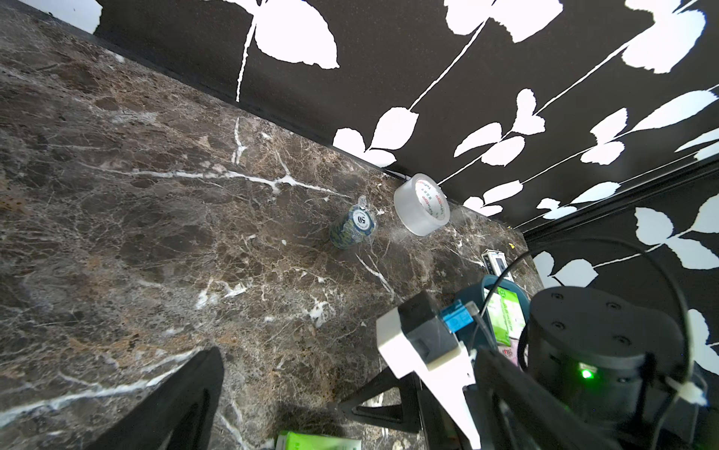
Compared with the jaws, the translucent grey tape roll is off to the right.
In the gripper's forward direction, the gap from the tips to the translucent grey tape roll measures 0.330 metres.
